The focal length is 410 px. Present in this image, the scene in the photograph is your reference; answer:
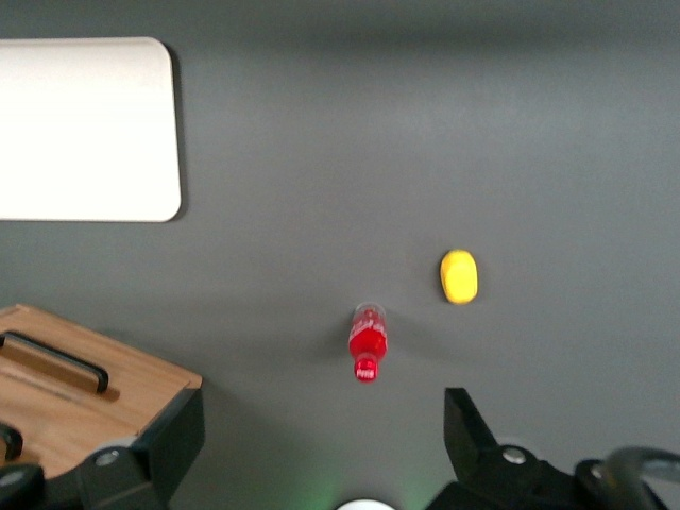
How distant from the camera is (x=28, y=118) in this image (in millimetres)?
628

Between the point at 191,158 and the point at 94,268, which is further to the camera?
the point at 94,268

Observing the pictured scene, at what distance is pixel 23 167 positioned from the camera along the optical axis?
64.4 centimetres

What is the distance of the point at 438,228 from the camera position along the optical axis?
623 mm

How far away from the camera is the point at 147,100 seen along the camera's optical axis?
24.03 inches

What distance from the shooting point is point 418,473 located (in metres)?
0.71

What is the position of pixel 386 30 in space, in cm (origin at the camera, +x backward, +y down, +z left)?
(-57.4, -31.8, -5.8)

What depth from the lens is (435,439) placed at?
693 mm

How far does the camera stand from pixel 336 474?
2.355 feet

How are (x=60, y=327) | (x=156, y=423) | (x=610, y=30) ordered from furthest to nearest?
(x=60, y=327), (x=610, y=30), (x=156, y=423)

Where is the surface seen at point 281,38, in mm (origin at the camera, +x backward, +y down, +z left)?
(-585, -311, 92)

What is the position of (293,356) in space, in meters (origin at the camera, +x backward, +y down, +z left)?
(-0.678, 0.168, 0.085)

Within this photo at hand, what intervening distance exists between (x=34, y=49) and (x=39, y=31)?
1.08 inches

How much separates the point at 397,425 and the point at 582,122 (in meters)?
0.55

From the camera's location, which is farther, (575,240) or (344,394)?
(344,394)

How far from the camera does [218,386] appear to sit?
69.8cm

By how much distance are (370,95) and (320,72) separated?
7.9cm

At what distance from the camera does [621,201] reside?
1.964 ft

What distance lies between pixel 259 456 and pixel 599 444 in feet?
1.90

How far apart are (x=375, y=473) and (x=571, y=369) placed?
0.37 m

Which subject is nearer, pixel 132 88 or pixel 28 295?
pixel 132 88

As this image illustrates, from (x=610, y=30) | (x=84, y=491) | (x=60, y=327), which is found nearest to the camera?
(x=84, y=491)

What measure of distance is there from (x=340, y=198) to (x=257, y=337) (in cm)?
26.7
